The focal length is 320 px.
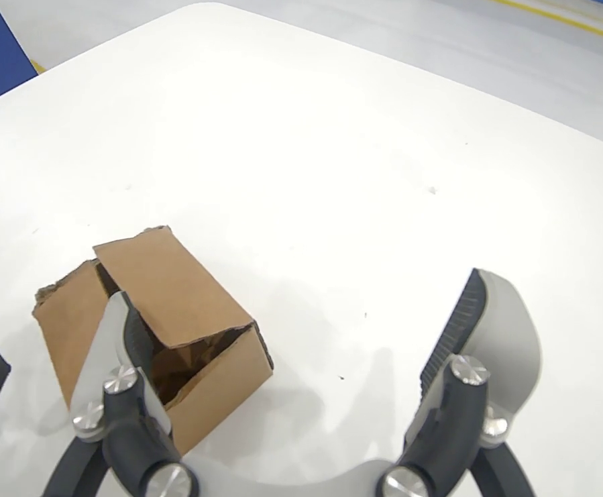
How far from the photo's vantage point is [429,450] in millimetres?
66

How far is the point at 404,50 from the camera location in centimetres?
188.6

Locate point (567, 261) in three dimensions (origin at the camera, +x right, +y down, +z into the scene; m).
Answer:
(0.208, 0.011, 0.259)

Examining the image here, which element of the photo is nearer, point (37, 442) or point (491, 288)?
point (491, 288)

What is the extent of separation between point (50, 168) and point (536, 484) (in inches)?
18.33

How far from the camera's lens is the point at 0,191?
0.968 feet

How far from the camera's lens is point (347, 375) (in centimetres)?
20.3

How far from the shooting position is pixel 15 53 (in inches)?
37.45

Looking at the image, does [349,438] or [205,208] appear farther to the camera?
[205,208]

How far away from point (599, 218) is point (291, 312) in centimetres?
27.7

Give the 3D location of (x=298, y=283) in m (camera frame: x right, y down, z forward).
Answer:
(0.000, 0.026, 0.242)

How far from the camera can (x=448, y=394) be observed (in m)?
0.075

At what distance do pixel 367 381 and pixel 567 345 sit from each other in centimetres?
13.9

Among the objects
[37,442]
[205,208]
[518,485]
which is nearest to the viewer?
[518,485]

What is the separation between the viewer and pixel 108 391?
0.075 meters

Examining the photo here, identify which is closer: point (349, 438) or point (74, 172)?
point (349, 438)

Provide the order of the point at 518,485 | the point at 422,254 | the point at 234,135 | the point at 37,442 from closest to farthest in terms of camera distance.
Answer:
the point at 518,485 < the point at 37,442 < the point at 422,254 < the point at 234,135

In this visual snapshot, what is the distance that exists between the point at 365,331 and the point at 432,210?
13.0 centimetres

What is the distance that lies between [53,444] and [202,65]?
0.446 meters

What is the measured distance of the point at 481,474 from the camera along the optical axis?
7.8cm

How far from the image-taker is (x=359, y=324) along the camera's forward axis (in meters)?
0.224

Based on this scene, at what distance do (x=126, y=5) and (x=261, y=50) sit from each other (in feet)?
9.134

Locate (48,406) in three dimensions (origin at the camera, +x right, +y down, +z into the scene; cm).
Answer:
(-16.1, 10.1, 18.4)
